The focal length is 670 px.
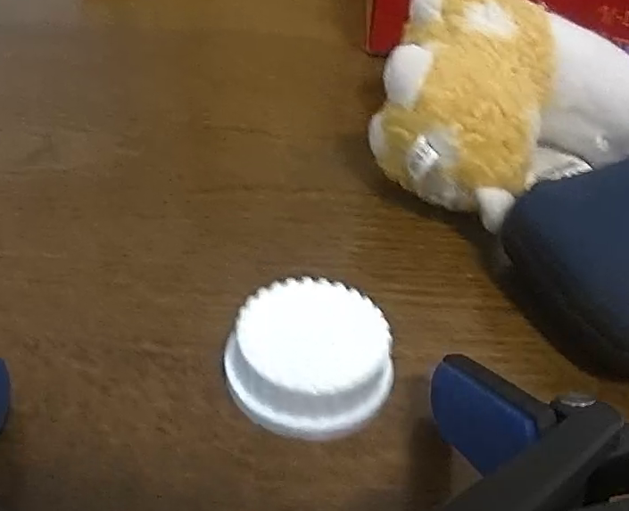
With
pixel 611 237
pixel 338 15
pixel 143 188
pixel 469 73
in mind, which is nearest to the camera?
pixel 611 237

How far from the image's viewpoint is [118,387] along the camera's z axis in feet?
0.521

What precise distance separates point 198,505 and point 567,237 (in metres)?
0.123

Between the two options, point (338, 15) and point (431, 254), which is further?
point (338, 15)

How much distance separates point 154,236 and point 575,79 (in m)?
0.164

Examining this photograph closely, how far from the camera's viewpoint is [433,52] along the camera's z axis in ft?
0.682

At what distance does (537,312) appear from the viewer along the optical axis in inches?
7.71

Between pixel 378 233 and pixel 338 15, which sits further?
pixel 338 15

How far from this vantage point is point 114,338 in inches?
6.75

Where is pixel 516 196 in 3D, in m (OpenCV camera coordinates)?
(0.066, -0.018, 0.209)

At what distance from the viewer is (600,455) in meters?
0.087

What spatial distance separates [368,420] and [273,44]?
0.233 metres

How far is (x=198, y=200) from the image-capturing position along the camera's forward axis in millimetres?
222

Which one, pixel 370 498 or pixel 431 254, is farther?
pixel 431 254

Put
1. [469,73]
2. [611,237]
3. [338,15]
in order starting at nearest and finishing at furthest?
[611,237]
[469,73]
[338,15]

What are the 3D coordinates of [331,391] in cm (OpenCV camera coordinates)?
(0.4, 3.0, 14.7)

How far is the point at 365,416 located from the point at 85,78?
213 mm

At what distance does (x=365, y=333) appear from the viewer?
0.525ft

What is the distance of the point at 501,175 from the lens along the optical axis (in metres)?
0.204

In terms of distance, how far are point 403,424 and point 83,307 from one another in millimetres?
92

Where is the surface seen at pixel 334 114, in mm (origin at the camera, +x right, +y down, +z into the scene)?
(9, -60, 280)

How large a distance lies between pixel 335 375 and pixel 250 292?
1.98 inches

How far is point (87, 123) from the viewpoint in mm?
257
